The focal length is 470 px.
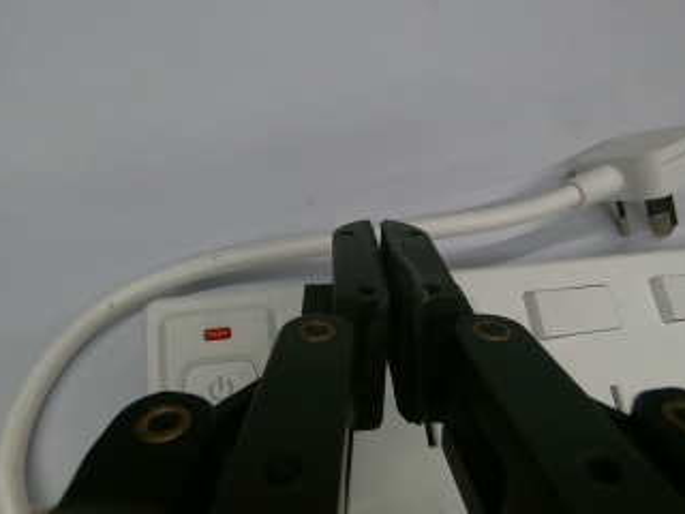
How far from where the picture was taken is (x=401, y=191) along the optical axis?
0.169 meters

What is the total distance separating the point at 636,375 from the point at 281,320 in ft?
0.339

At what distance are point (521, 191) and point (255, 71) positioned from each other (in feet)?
0.362

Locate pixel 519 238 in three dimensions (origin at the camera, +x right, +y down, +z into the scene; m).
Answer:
(0.065, -0.007, 0.170)

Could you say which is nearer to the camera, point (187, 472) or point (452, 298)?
point (187, 472)

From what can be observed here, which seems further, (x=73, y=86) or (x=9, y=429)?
(x=73, y=86)

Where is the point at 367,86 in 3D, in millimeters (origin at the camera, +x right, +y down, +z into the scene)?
(10, -66, 181)

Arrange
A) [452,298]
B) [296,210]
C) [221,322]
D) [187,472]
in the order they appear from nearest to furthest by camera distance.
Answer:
1. [187,472]
2. [452,298]
3. [221,322]
4. [296,210]

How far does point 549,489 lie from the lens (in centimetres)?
4.8

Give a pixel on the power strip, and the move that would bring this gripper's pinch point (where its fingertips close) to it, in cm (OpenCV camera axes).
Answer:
(641, 354), offset (7.7, 2.7, 2.4)

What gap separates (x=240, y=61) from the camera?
17.5 centimetres

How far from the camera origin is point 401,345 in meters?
0.086

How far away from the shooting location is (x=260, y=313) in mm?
122

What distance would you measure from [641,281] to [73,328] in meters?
0.170

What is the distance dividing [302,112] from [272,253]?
0.061 meters

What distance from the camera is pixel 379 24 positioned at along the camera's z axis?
0.627 ft

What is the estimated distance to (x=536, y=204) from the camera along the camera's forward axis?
150 millimetres

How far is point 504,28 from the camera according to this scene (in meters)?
0.201

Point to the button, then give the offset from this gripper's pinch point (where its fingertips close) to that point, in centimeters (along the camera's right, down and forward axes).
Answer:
[221,382], offset (-4.0, 2.9, 0.3)
